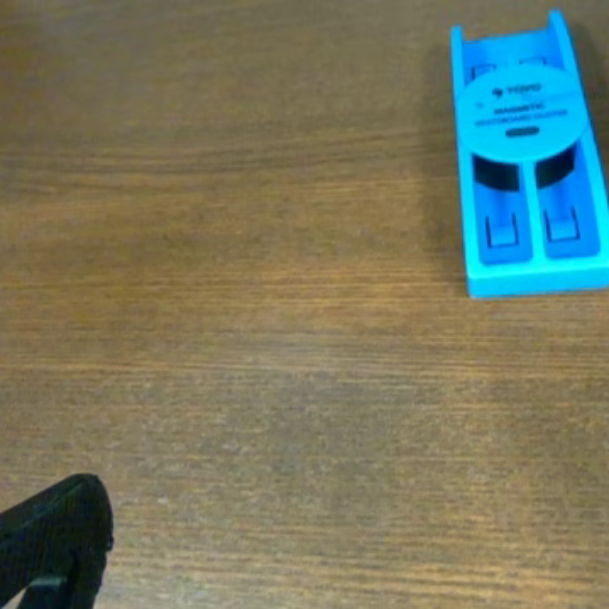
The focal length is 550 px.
Looking at the picture, what's the actual width of the holder near x=530, y=161?
(1) 52mm
(2) 126mm
(3) 34mm
(4) 81mm
1
If I'm looking through this camera, how far away is the holder near x=530, y=161?
(1) 147mm
(2) 208mm
2
